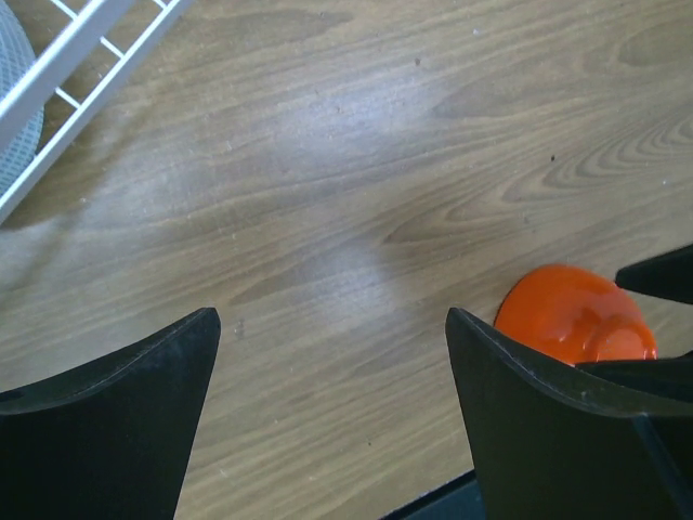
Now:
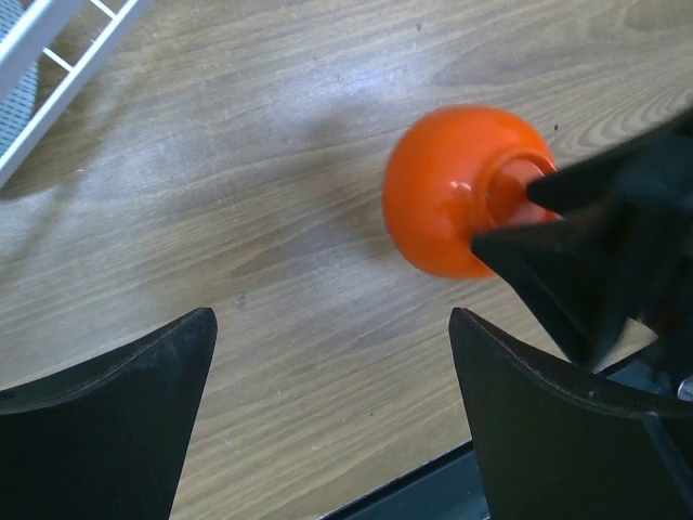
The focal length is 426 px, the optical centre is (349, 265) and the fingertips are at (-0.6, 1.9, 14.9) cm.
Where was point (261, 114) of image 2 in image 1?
[262, 145]
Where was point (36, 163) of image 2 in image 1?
[40, 192]
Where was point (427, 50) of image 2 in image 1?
[425, 84]
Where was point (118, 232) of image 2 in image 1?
[119, 260]
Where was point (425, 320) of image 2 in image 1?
[423, 348]
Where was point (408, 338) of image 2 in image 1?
[407, 367]
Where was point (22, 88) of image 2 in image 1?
[28, 125]
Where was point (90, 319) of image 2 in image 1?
[88, 347]
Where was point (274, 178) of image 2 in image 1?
[274, 207]
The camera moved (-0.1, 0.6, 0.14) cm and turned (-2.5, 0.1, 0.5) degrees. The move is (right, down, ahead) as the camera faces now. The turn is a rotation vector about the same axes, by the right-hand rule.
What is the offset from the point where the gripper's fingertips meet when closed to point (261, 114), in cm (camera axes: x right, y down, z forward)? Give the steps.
In image 1: (262, 145)
Lens distortion: small, but there's too little parallax to triangulate reliably
Depth by eye ≈ 22.9 cm
Right of the camera = (x − centre x) × depth / focal length = (261 − 349) × 22.9 / 426 = -4.7 cm
Down from the camera = (y − centre y) × depth / focal length = (114 − 265) × 22.9 / 426 = -8.1 cm
From the fingertips = (right, down, depth) − fingertips = (-4.7, -8.1, 22.9) − (-0.6, 1.9, 14.9) = (-4.1, -10.0, 8.0) cm
If I closed now, would that point be between the fingertips? no
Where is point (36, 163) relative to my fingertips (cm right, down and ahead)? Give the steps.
In image 1: (40, 192)
Lens distortion: small, but there's too little parallax to triangulate reliably
Depth by eye ≈ 20.0 cm
Right of the camera ≈ -14.9 cm
Down from the camera ≈ -4.9 cm
From the fingertips = (right, down, depth) − fingertips = (-14.9, -4.9, 20.0) − (-0.6, 1.9, 14.9) = (-14.3, -6.8, 5.1) cm
If I closed now, would that point be between the fingertips? no
